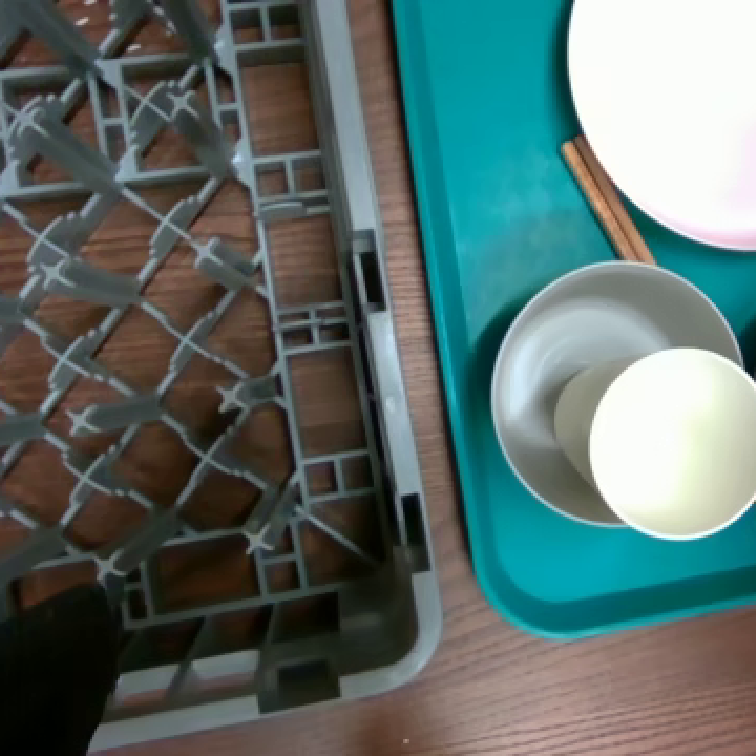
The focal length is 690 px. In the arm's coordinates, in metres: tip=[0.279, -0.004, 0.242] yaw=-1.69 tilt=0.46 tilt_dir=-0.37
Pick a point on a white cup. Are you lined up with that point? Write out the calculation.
White cup: at (664, 429)
Going straight down, the gripper lands at: (391, 469)
Error right in the picture ≈ 0.108 m
Error up in the picture ≈ 0.014 m
Picture right, in the arm's axes = (cos(yaw), sin(yaw)) = (cos(-1.69), sin(-1.69)) = (-0.119, -0.993)
Picture up, in the arm's axes = (-sin(yaw), cos(yaw)) = (0.993, -0.119)
Move = error right * picture right + error up * picture up = 0.108 * (-0.119, -0.993) + 0.014 * (0.993, -0.119) = (0.001, -0.109) m
Target = tip + move = (0.279, -0.004) + (0.001, -0.109) = (0.280, -0.113) m
Distance to move = sqrt(0.001^2 + (-0.109)^2) = 0.109 m
Lined up (within 0.02 m)? 0.109 >= 0.02, so no
